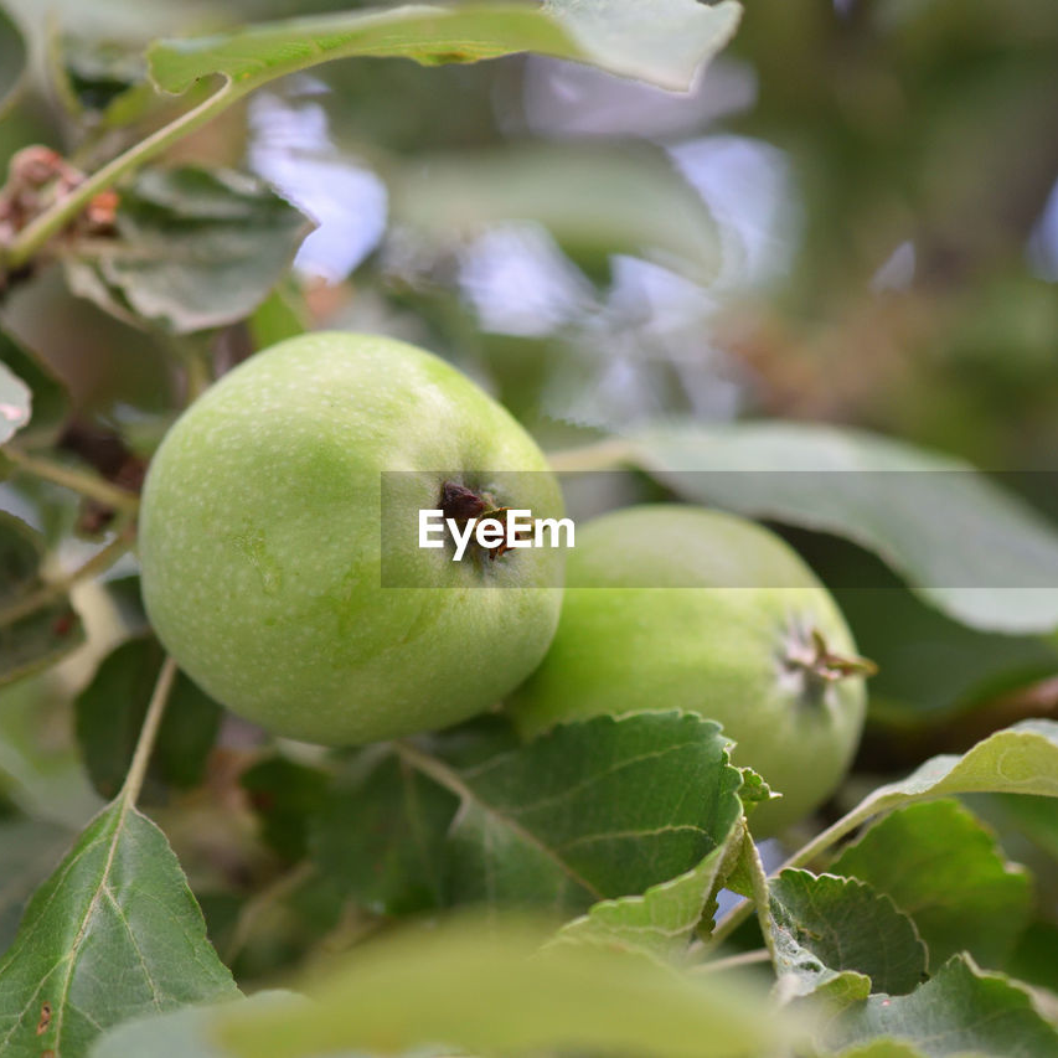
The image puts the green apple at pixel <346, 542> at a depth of 225 millimeters.
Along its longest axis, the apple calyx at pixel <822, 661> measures 13 millimeters.
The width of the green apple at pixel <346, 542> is 55 millimeters.
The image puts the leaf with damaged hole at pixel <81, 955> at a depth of 231 millimeters.
